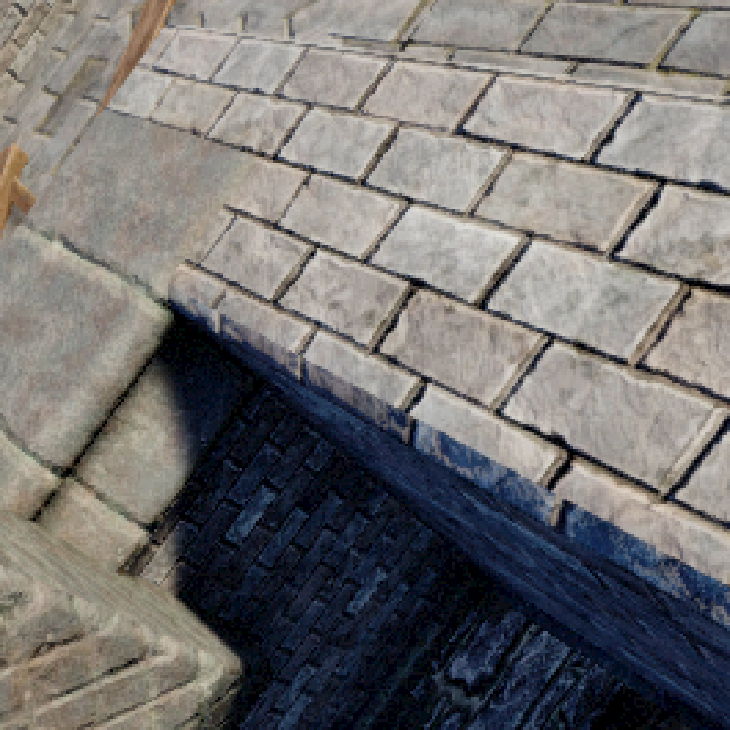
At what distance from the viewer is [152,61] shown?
3398 mm

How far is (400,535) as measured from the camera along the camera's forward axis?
404 centimetres

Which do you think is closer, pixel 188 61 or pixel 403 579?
pixel 188 61

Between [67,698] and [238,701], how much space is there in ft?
3.00

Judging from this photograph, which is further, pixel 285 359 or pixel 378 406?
pixel 285 359

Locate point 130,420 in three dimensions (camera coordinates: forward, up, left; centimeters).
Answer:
(279, -19, 78)

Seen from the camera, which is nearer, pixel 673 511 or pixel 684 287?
pixel 673 511

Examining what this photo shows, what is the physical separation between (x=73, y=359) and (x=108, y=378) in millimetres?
148

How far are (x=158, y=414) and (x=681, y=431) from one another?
165 centimetres

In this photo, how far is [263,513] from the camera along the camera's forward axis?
3345 mm

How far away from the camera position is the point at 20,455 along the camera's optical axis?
258 centimetres

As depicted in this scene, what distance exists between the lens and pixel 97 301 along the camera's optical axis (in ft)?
9.08

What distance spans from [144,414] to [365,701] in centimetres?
231

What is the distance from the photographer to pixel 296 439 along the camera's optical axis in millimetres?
3321

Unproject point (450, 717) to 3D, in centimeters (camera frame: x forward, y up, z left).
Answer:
(624, -250, -56)

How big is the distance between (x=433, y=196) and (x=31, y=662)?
1583 mm

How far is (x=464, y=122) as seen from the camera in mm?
2417

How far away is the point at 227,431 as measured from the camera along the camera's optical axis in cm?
295

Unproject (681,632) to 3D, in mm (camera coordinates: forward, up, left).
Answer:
(1998, -581, -653)

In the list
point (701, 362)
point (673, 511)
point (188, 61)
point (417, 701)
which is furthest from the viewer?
point (417, 701)

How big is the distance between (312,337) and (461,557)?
8.19 ft

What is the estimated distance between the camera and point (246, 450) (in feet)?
10.4

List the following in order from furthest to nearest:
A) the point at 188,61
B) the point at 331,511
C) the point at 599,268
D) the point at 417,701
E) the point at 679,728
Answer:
the point at 679,728 > the point at 417,701 > the point at 331,511 > the point at 188,61 > the point at 599,268
